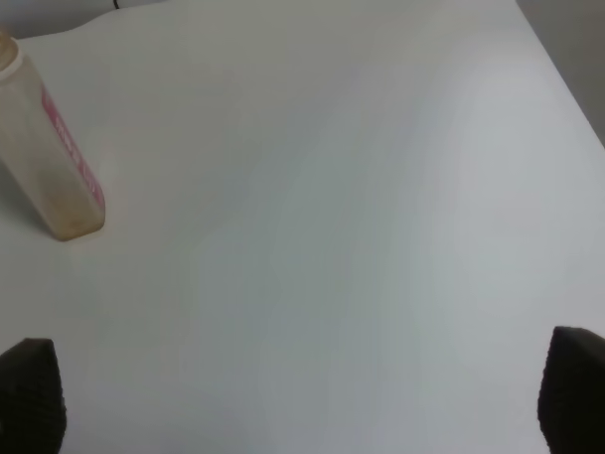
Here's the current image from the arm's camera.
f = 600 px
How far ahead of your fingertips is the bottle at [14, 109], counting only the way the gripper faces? Along the tool axis, the bottle at [14, 109] sits beyond the tool tip by 0.247 metres.
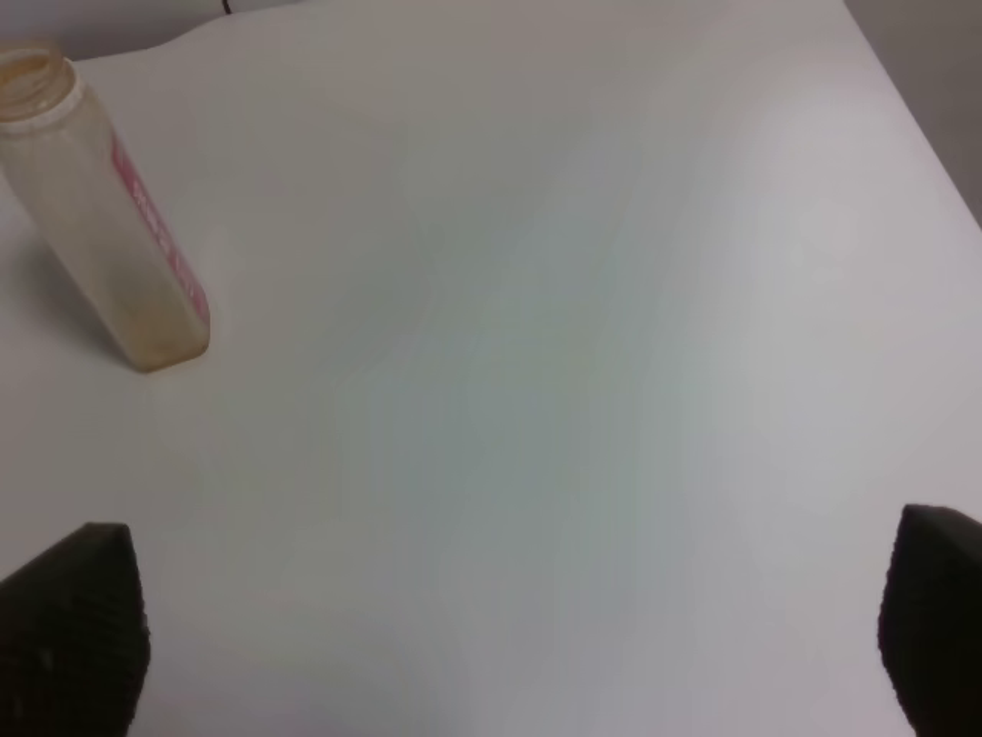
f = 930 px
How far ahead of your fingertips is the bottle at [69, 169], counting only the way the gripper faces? Along the tool axis, the bottle at [69, 169] sits beyond the tool tip by 0.247 metres.
